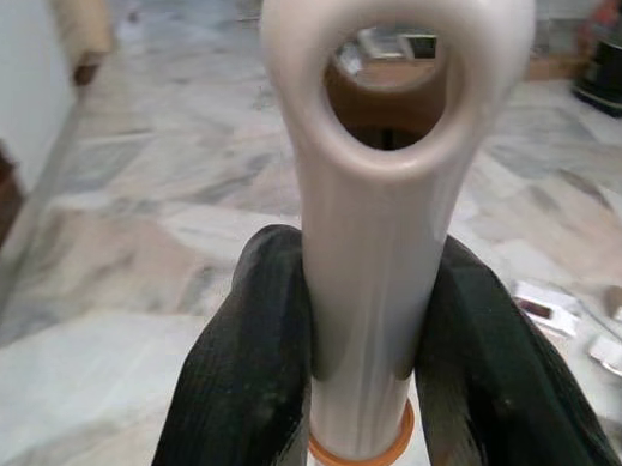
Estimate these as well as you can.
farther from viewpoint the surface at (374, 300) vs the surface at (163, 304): The surface at (163, 304).
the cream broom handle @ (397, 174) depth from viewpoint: 57 mm.
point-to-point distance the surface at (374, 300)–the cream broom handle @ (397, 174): 22 mm.
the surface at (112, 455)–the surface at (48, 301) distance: 379 mm.
